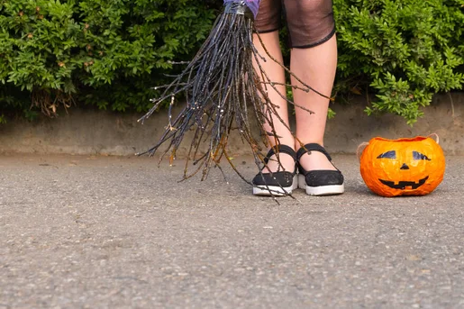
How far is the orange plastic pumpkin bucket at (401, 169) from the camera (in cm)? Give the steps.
Opposite edges: (359, 165), (445, 165)
Physical size ≈ 36.5 cm
Size in the image = 445 - 359 = 86 px
Focal length ≈ 810 px
Distance = focal length · physical size / size in the image = 810 · 36.5 / 86 = 343.8 cm
